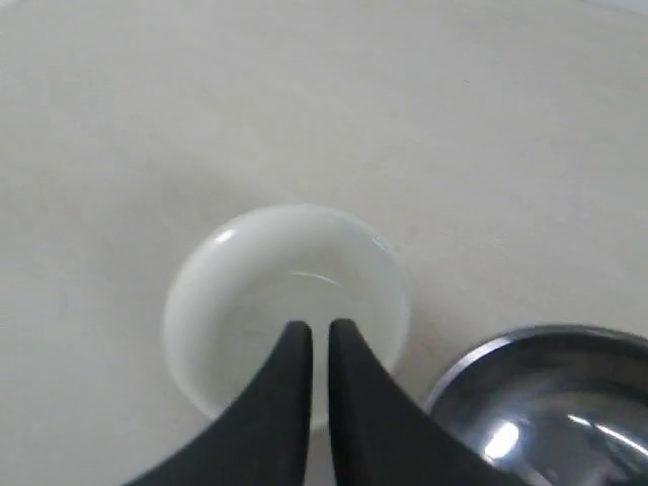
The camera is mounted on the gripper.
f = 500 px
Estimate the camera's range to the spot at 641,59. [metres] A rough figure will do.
The depth is 0.41 m.
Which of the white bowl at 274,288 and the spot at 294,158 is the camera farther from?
It's the spot at 294,158.
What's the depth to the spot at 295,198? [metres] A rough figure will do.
Around 0.37 m.
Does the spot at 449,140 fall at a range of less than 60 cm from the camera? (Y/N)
Y.
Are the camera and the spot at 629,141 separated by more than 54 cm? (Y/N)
N.
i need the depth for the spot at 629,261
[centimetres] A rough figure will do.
Looks like 30 cm.
